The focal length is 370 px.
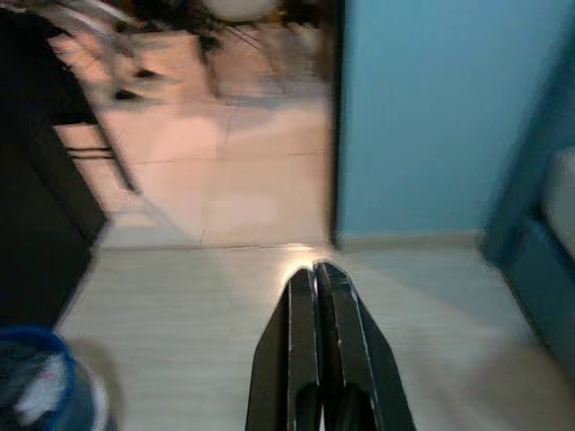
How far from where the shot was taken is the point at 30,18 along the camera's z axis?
89.2cm

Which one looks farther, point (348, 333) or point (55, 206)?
point (55, 206)

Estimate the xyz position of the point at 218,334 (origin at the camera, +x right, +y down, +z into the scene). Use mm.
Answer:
(-182, 310, 949)

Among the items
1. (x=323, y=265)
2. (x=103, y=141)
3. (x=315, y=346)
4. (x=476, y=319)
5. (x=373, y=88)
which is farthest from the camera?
(x=103, y=141)

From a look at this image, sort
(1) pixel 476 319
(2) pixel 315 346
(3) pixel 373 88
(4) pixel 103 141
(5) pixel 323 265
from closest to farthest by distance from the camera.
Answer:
(2) pixel 315 346 → (5) pixel 323 265 → (3) pixel 373 88 → (1) pixel 476 319 → (4) pixel 103 141

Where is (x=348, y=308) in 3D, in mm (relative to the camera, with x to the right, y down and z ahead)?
(13, 21, 83)

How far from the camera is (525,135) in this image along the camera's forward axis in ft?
2.758

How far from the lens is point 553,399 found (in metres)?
0.814

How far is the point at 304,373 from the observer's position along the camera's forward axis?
0.069 metres

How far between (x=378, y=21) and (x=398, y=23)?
0.037 m

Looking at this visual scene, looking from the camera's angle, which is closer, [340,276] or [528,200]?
[340,276]

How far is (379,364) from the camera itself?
0.235 ft

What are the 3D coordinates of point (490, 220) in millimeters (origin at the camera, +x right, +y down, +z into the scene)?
(556, 18, 1019)

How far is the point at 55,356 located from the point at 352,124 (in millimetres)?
789

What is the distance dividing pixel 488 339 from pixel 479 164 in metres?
0.428

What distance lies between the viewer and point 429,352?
2.884ft

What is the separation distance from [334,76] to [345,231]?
0.453 metres

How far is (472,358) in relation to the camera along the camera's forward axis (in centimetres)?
86.6

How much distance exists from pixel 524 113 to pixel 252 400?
3.160ft

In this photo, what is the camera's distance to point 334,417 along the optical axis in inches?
2.68

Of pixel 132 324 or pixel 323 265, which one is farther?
pixel 132 324

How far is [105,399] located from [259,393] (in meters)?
0.809

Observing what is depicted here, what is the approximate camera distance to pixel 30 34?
90.5cm
